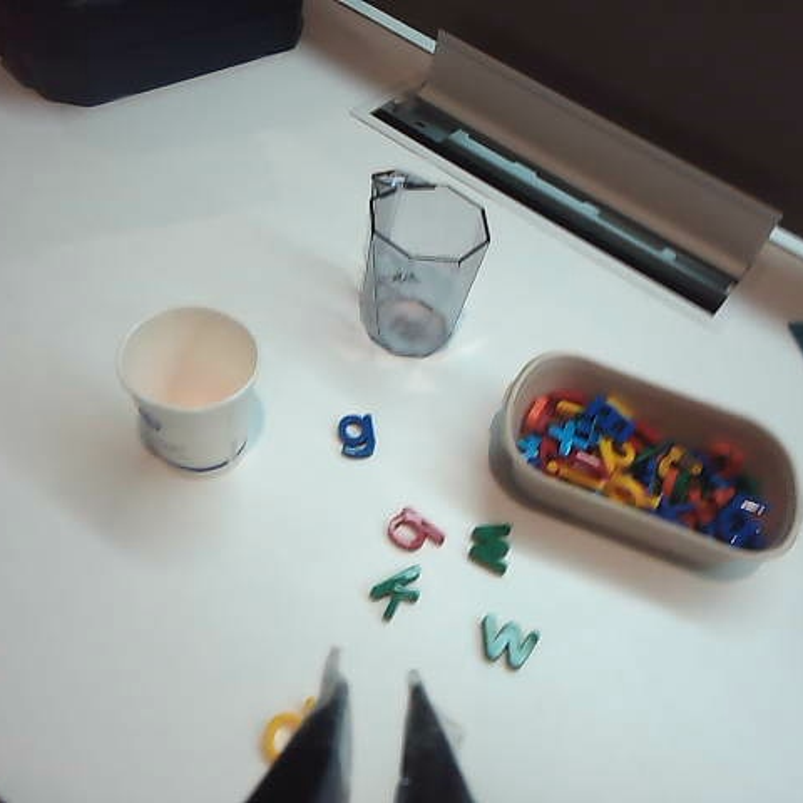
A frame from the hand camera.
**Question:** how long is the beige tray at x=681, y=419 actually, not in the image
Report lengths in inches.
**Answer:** 7.5 in

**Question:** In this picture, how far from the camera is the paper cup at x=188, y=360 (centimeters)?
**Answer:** 45.1 cm

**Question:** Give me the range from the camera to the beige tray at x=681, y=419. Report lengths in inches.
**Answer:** 20.2 in

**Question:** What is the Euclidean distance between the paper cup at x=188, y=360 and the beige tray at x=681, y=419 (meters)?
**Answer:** 0.320 m

